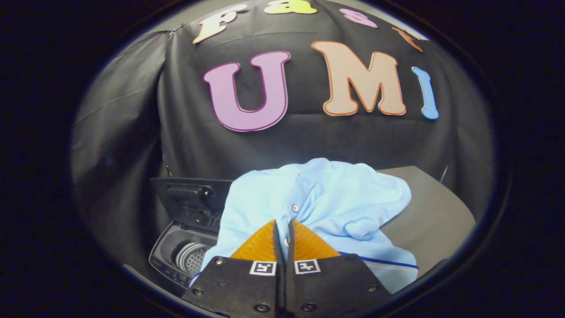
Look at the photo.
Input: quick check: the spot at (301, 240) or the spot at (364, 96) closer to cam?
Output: The spot at (301, 240)
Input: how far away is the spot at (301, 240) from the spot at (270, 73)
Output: 42.6 cm
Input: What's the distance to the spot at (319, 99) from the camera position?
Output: 34.9 cm
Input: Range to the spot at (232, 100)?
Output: 36.8 cm
